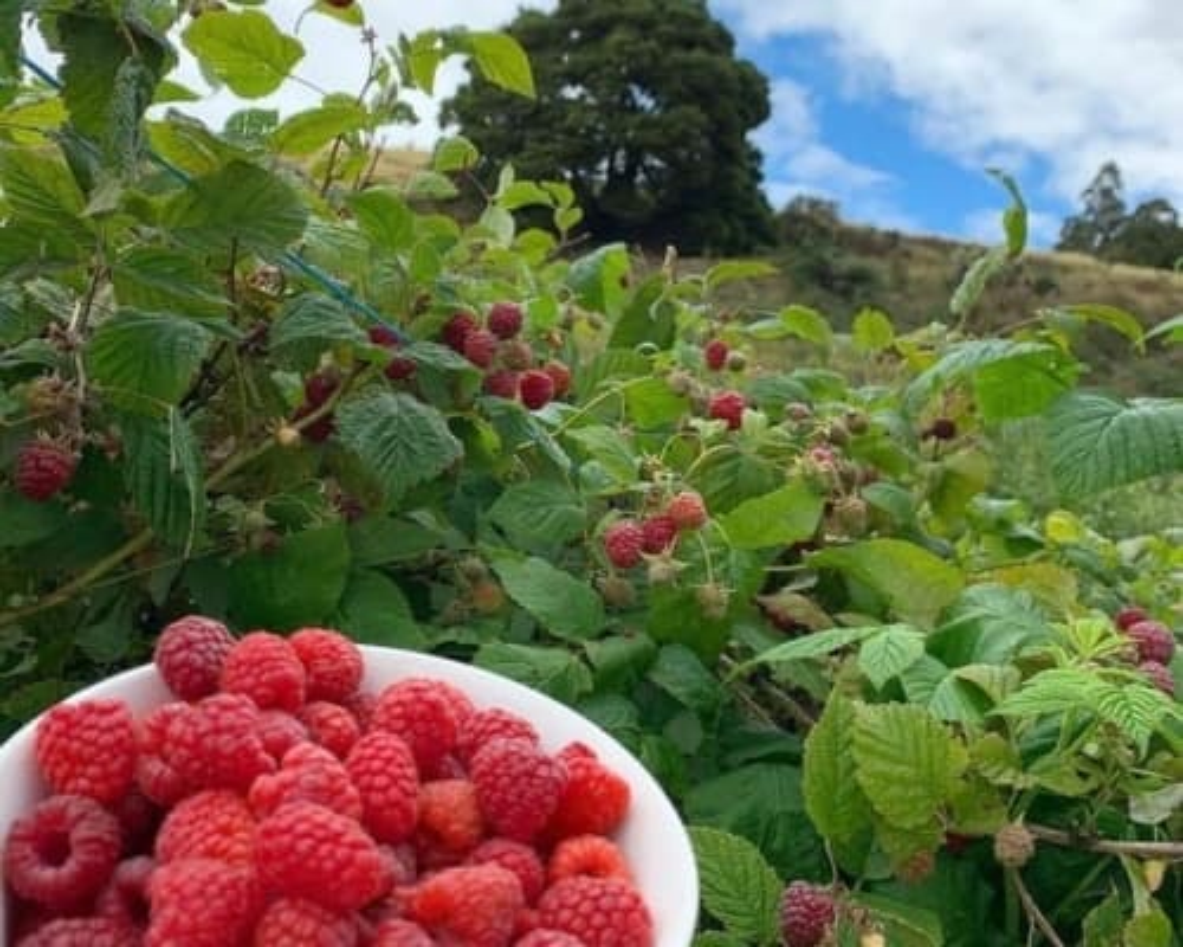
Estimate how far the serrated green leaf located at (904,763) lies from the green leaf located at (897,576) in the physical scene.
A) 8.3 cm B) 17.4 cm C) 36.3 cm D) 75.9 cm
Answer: B
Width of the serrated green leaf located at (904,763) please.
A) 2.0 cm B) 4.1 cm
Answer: B
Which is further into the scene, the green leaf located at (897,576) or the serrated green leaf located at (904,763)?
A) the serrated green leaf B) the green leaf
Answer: B
